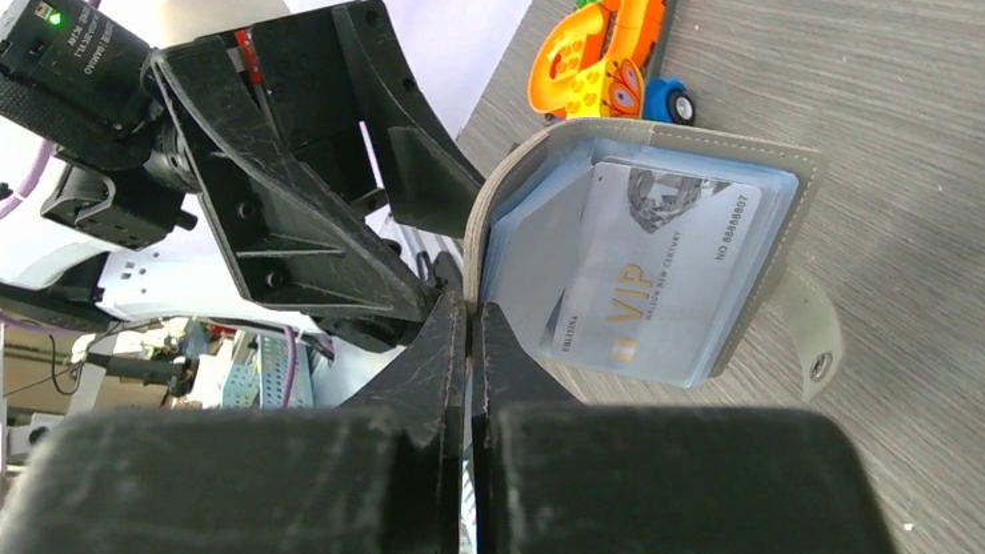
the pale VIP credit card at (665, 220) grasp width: 5.0 cm
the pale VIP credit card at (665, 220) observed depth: 15.8 cm
